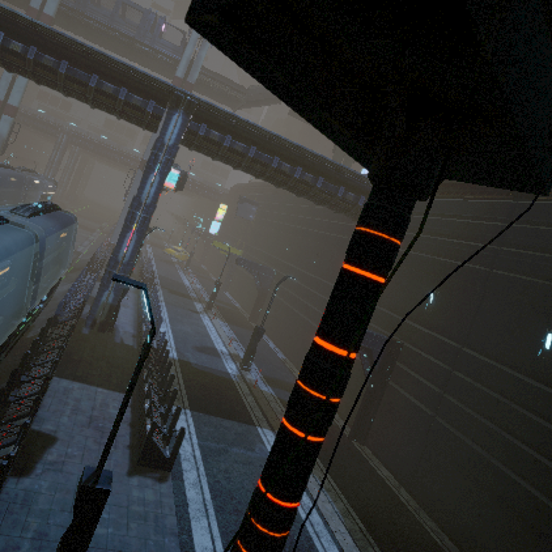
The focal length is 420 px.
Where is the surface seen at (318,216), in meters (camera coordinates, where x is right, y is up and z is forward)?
(3.20, 4.77, 32.25)

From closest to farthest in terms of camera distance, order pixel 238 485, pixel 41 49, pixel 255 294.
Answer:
pixel 238 485
pixel 41 49
pixel 255 294

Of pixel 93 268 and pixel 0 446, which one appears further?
pixel 93 268

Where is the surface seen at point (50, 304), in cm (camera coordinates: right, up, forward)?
(-1301, -151, 2359)

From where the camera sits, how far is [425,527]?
602 inches

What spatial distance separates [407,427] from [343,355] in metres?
17.7

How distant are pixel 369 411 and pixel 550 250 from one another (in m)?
10.1

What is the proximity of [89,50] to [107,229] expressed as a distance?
5489cm

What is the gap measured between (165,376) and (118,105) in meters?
12.3

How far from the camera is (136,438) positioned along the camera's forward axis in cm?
1294

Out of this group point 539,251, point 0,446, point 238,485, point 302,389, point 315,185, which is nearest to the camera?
point 302,389

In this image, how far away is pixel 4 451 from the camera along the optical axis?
9238 mm

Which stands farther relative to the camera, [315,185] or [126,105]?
[315,185]

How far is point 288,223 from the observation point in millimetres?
37662

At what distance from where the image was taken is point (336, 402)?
2.49m

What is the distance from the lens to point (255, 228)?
4680cm

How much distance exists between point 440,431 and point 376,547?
526 centimetres

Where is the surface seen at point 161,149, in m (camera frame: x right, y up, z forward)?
(-5.47, 6.07, 19.08)

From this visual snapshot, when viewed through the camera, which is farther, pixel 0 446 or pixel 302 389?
pixel 0 446

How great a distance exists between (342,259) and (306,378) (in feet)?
83.0

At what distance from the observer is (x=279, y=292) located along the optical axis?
3437 centimetres

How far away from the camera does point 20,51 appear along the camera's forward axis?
54.0ft

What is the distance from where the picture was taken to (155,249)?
5995cm
